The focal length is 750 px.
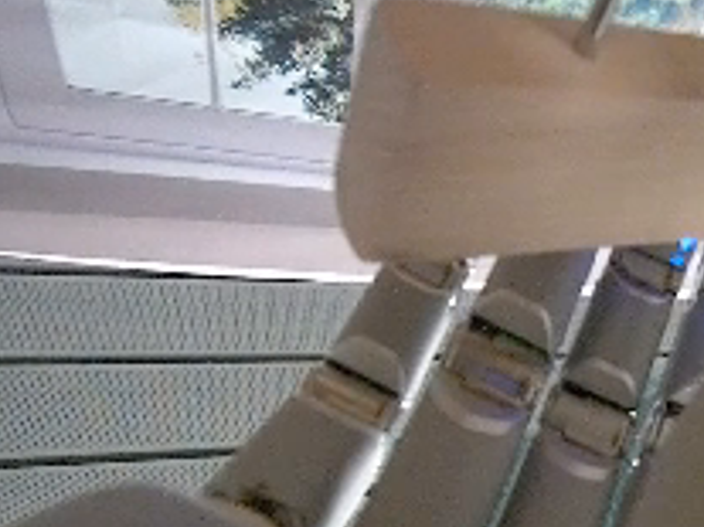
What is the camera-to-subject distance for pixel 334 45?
0.735m

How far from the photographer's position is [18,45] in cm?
73.3

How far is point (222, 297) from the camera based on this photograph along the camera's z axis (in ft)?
5.213

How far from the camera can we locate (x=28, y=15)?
716mm

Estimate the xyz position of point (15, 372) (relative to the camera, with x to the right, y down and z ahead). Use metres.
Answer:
(-0.521, 0.182, 1.452)

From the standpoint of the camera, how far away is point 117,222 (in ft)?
2.757

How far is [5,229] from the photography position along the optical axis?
2.772 feet

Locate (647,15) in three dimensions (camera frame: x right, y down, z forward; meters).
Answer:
(0.279, -0.218, 0.707)

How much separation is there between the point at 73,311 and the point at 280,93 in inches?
35.15

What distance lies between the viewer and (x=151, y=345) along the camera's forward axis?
1.514 m

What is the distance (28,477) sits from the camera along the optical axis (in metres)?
1.356

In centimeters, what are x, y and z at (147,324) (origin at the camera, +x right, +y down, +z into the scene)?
(-34.1, 11.5, 153.4)

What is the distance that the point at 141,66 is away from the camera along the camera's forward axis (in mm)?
747
